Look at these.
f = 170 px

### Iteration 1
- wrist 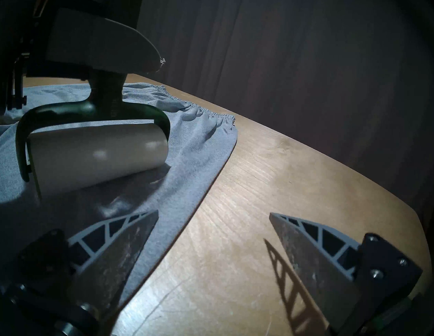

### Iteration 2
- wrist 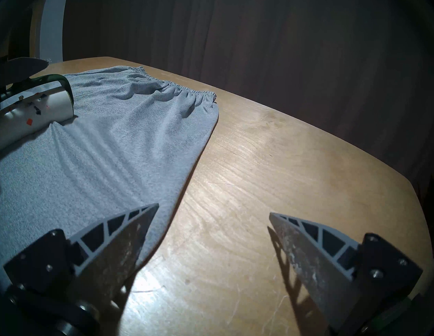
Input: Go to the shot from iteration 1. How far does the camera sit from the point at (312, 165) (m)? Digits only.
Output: 0.292
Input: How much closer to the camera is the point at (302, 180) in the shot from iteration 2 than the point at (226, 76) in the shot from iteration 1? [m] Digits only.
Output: 0.950
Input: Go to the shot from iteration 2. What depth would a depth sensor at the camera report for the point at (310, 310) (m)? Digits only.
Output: 0.083
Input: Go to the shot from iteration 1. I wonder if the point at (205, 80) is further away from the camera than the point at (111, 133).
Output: Yes.
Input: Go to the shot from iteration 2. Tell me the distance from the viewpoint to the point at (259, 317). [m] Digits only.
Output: 0.078
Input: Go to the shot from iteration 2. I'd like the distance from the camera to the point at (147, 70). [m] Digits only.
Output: 0.503
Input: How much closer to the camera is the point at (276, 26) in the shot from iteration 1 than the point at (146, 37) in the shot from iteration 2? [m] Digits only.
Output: 0.415
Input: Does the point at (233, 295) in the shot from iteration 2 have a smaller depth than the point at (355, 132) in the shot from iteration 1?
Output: Yes.
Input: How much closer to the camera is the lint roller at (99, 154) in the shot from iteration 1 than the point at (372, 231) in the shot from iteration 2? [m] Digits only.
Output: 0.042
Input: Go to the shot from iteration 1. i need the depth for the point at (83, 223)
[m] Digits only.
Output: 0.097
